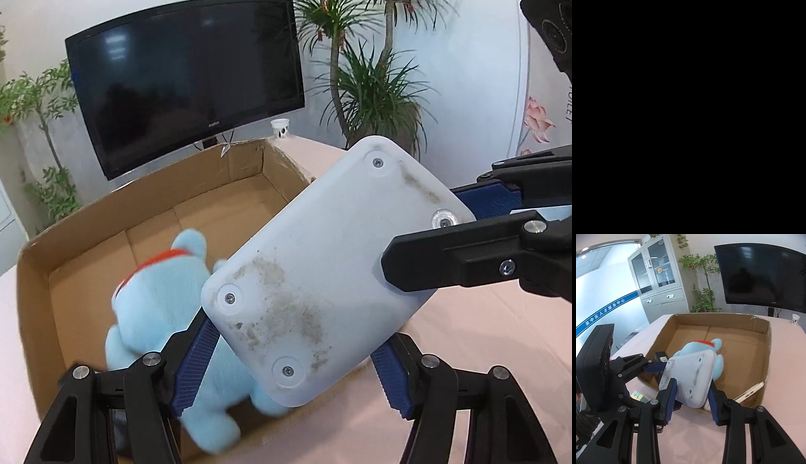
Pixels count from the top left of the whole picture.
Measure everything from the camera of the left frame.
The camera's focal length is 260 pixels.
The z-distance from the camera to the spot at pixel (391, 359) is 8 cm.
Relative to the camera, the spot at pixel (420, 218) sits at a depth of 9 cm.
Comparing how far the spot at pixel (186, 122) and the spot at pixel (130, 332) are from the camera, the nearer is the spot at pixel (130, 332).
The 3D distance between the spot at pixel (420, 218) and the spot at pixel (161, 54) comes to 107 cm.
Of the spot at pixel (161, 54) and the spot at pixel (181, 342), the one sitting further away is the spot at pixel (161, 54).
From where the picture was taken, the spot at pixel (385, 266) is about 9 cm away.
